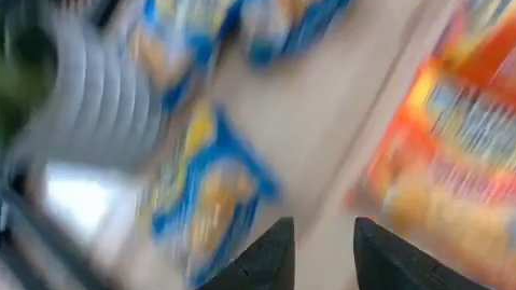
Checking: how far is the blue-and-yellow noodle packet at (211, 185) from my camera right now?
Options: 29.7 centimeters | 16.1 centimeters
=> 29.7 centimeters
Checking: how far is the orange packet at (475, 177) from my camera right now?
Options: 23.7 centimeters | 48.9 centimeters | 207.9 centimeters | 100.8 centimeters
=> 23.7 centimeters
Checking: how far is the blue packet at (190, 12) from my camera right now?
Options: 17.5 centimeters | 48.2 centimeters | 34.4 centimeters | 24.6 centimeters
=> 34.4 centimeters
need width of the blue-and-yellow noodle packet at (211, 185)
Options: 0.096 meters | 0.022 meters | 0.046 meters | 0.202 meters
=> 0.096 meters
